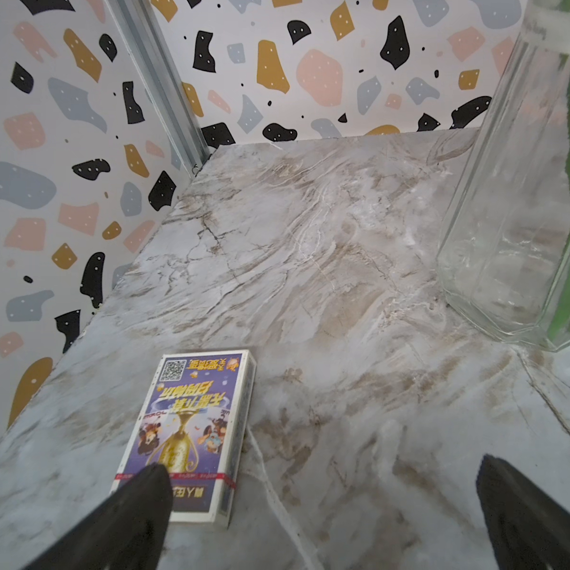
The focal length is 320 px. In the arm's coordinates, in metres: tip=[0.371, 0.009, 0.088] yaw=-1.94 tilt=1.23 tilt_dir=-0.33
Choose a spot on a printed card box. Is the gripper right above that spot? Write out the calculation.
Printed card box: pixel (190, 433)
Where the gripper would land: (346, 531)
Gap right in the picture ≈ -0.082 m
Gap up in the picture ≈ 0.041 m
Picture right, in the arm's axes = (cos(yaw), sin(yaw)) = (cos(-1.94), sin(-1.94)) = (-0.361, -0.933)
Picture up, in the arm's axes = (-sin(yaw), cos(yaw)) = (0.933, -0.361)
Move = gap right × picture right + gap up × picture up = -0.082 × (-0.361, -0.933) + 0.041 × (0.933, -0.361) = (0.068, 0.062) m
New position = tip + move = (0.371, 0.009) + (0.068, 0.062) = (0.439, 0.071) m
Length of the move = √(0.068² + 0.062²) = 0.092 m
Lined up (within 0.02 m)? 0.092 ≥ 0.02, so no
